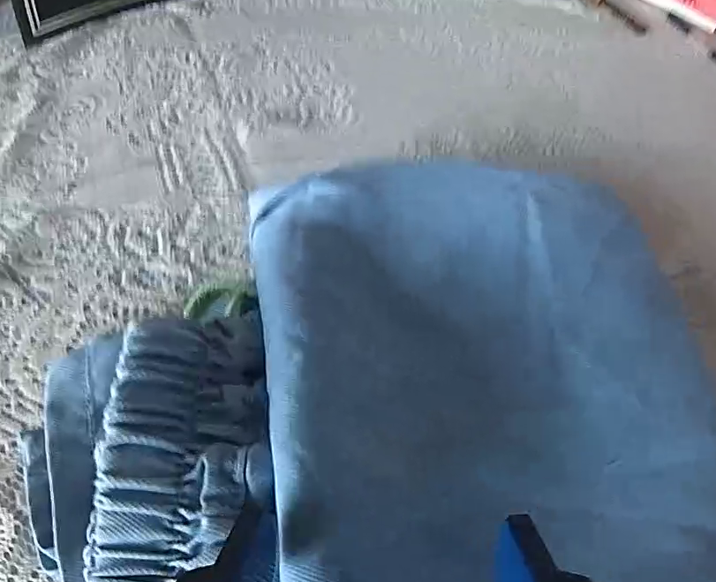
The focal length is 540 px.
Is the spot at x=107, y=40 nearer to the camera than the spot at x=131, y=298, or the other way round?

The spot at x=131, y=298

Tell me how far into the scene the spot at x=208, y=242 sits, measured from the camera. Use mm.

247 mm

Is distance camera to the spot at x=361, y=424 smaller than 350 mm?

Yes

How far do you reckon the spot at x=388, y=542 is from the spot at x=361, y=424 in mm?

35 mm

